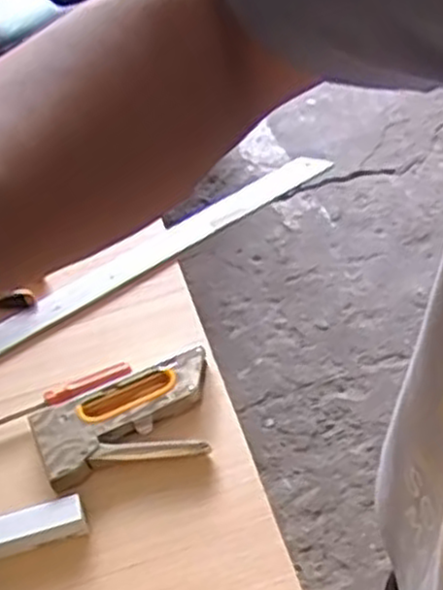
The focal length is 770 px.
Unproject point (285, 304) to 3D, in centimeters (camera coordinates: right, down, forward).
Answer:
(15.7, 2.8, 189.3)

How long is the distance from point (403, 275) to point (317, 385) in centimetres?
38.9

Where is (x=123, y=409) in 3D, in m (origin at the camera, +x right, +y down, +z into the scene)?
(-0.090, 0.109, 0.715)

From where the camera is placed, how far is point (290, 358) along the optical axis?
176.9 centimetres

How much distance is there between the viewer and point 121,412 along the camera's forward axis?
0.713m

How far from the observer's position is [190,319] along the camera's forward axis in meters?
0.810

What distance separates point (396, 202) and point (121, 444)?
1558mm

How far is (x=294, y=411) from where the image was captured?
1.669 m

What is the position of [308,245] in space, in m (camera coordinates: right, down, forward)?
(0.228, -0.123, 2.033)

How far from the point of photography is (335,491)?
1523 mm

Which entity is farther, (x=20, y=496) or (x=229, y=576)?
(x=20, y=496)

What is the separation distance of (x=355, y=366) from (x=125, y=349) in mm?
1025

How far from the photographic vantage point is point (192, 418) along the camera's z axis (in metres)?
0.710

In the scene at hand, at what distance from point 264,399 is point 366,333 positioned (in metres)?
0.293

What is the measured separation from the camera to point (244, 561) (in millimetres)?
607

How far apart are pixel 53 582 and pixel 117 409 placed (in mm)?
168

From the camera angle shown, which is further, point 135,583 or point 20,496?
point 20,496

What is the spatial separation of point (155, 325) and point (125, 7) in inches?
20.39

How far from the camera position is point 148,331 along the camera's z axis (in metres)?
0.808

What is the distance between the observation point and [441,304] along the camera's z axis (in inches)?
15.55
